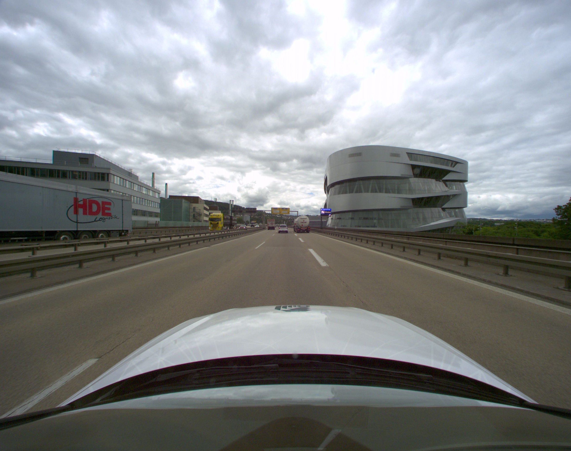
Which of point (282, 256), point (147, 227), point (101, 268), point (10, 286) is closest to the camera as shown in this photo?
point (10, 286)

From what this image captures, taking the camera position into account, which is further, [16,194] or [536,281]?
[16,194]

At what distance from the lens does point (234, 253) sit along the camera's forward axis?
466 inches

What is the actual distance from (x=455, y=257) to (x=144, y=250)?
584 inches

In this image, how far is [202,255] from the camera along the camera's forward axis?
1097cm

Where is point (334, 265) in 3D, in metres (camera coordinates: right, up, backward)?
(1.66, -1.53, -7.93)

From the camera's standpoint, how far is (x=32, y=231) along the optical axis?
1191 centimetres

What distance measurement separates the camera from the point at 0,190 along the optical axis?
405 inches

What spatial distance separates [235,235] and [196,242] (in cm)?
1287

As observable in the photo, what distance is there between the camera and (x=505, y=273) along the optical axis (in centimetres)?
597

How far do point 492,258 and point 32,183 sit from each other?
2067 cm

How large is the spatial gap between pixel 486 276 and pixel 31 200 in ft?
66.5

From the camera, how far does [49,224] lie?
40.6ft

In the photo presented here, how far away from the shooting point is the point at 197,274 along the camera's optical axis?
22.0 ft

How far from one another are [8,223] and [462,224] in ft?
333

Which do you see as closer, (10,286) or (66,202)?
(10,286)

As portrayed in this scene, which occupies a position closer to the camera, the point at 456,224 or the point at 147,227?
the point at 147,227

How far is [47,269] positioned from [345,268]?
9.59 metres

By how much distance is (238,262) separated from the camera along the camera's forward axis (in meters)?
8.76

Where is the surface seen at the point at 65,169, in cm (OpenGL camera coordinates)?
(-4911, 1173, -4674)

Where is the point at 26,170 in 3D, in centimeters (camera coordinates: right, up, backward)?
(-5574, 1114, -4529)

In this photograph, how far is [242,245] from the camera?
651 inches

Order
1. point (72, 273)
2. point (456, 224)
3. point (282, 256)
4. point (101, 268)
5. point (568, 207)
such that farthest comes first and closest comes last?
point (456, 224) → point (568, 207) → point (282, 256) → point (101, 268) → point (72, 273)
